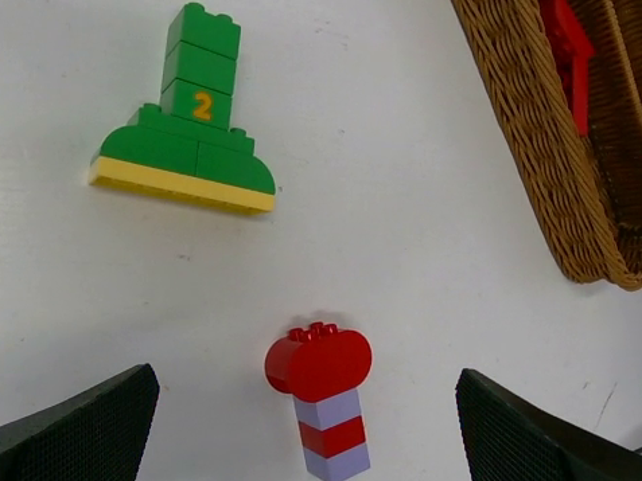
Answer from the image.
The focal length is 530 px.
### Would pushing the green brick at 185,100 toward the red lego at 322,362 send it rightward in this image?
yes

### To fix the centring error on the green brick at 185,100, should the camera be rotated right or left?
left

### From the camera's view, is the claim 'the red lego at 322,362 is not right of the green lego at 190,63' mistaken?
yes

